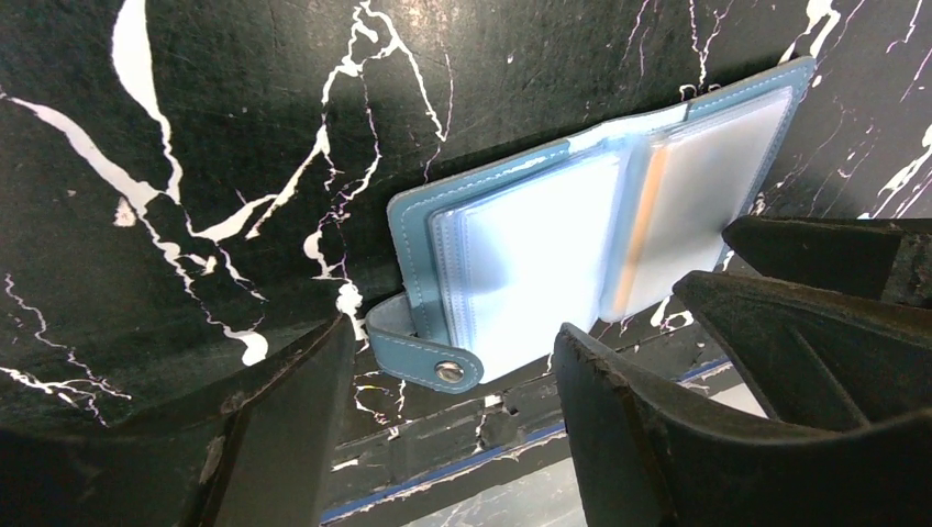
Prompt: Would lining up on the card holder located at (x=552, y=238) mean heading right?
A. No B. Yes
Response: B. Yes

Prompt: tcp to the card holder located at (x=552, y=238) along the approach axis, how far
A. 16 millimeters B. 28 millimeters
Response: B. 28 millimeters

